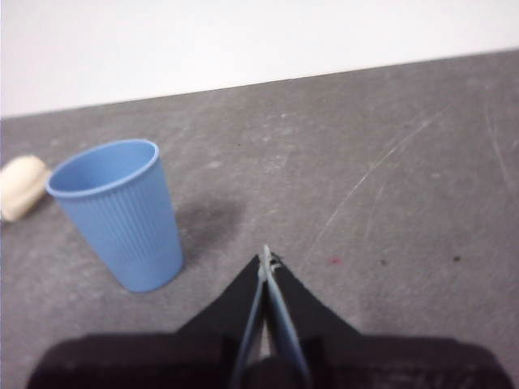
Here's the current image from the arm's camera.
Prompt: How long is the cup?
[A] 12.4 cm [B] 24.5 cm [C] 95.9 cm [D] 48.5 cm
Response: [A]

Prompt: I'd like to know the width of the cup.
[A] 0.7 cm [B] 3.3 cm [C] 1.5 cm [D] 7.2 cm
Response: [D]

Prompt: Give the depth of the cup relative to the camera.
[A] 18.0 cm [B] 12.7 cm [C] 25.4 cm [D] 35.8 cm
Response: [C]

